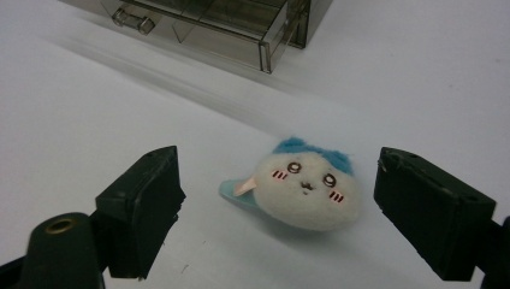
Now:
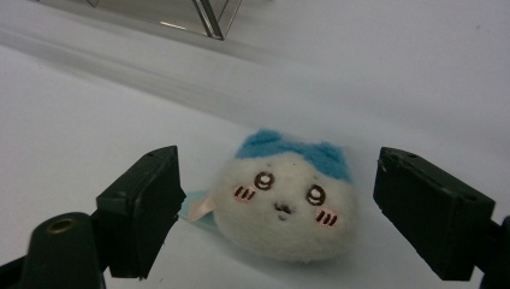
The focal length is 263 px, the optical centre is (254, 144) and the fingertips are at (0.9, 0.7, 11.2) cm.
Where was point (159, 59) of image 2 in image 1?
[215, 83]
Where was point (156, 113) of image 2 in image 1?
[209, 121]
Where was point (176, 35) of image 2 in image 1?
[230, 68]
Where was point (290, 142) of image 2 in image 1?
[312, 146]
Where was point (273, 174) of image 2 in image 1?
[301, 164]
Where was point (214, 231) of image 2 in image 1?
[248, 208]
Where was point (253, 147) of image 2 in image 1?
[286, 147]
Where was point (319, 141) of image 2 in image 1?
[332, 149]
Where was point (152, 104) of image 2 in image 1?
[206, 114]
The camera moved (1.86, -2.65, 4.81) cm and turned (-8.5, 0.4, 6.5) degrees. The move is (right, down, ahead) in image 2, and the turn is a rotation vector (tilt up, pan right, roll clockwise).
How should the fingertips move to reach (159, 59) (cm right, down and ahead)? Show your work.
In image 1: (215, 83)
Lens distortion: small
With the camera's turn undone = (215, 83) rotated by (8.5, -0.4, -6.5) degrees = (202, 45)
Parallax in x = 202 - 159 = 43 px
Pixels from centre = 202 - 254 = -52 px
Depth = (focal length · move right - pixels from centre · move ahead) / parallax = (263 · 1.86 - (-52) · 4.81) / 43 = (489.18 - (-250.12)) / 43 = 739.3 / 43 = 17.2 cm
Right of the camera = (x - centre x) · depth / focal length = (159 - 254) · 17.2 / 263 = -6.2 cm
Down from the camera = (y - centre y) · depth / focal length = (59 - 144) · 17.2 / 263 = -5.6 cm
Offset = (right, down, depth) - fingertips = (-6.2, -5.6, 17.2) - (0.9, 0.7, 11.2) = (-7.1, -6.3, 6.0) cm
Between the fingers? no
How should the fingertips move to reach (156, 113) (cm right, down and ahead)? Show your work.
In image 1: (209, 121)
Lens distortion: small
With the camera's turn undone = (209, 121) rotated by (8.5, -0.4, -6.5) degrees = (201, 86)
Parallax in x = 201 - 156 = 45 px
Pixels from centre = 201 - 254 = -53 px
Depth = (focal length · move right - pixels from centre · move ahead) / parallax = (263 · 1.86 - (-53) · 4.81) / 45 = (489.18 - (-254.93)) / 45 = 744.11 / 45 = 16.5 cm
Right of the camera = (x - centre x) · depth / focal length = (156 - 254) · 16.5 / 263 = -6.1 cm
Down from the camera = (y - centre y) · depth / focal length = (113 - 144) · 16.5 / 263 = -1.9 cm
Offset = (right, down, depth) - fingertips = (-6.1, -1.9, 16.5) - (0.9, 0.7, 11.2) = (-7.0, -2.6, 5.3) cm
Between the fingers? no
